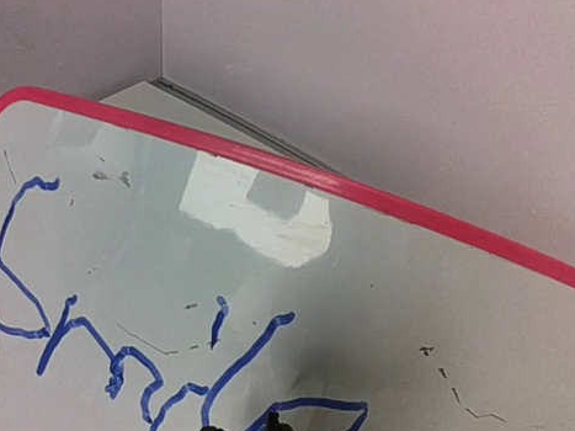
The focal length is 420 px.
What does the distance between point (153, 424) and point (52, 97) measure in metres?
0.128

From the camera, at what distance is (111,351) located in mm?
140

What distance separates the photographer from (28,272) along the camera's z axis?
14.3cm

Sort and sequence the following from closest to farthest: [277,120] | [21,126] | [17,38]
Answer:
1. [21,126]
2. [17,38]
3. [277,120]

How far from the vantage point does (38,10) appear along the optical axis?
17.81 inches

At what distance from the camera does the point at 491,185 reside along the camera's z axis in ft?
1.504

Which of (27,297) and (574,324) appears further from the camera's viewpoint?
(27,297)

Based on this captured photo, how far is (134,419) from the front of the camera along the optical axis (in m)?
0.141

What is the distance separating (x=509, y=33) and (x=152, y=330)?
41.5 cm

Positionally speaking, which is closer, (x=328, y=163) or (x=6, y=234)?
(x=6, y=234)

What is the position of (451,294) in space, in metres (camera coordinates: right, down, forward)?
(0.049, 0.023, 0.118)

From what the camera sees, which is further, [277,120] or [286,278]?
[277,120]

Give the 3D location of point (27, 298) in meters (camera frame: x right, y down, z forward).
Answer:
(-0.103, 0.033, 0.145)

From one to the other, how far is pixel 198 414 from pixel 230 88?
1.872 feet

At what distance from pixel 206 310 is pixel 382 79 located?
421 mm

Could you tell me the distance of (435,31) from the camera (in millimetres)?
409

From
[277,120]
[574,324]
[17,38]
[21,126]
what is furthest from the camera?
[277,120]

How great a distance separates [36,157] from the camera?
5.40 inches

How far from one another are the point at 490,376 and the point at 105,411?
141mm

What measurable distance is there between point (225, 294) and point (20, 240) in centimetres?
8.7

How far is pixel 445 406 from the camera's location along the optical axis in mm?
121

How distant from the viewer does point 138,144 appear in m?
0.129

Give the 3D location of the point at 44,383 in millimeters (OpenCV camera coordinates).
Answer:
(-101, 71, 148)
